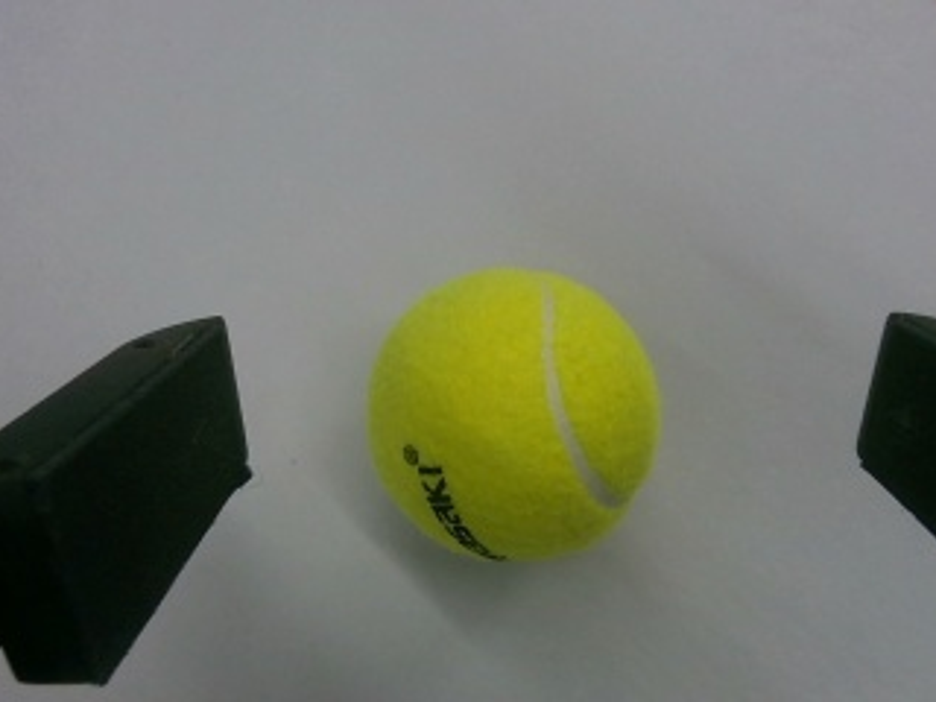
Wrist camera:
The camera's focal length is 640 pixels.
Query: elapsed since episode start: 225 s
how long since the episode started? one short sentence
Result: It has been 225 s since the episode started.
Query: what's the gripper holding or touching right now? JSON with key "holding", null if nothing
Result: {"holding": null}
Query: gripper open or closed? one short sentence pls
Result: The gripper is open.
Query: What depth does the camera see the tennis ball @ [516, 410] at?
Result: The depth of the tennis ball @ [516, 410] is 119 mm.
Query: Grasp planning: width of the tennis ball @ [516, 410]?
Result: The tennis ball @ [516, 410] is approximately 61 mm in width.
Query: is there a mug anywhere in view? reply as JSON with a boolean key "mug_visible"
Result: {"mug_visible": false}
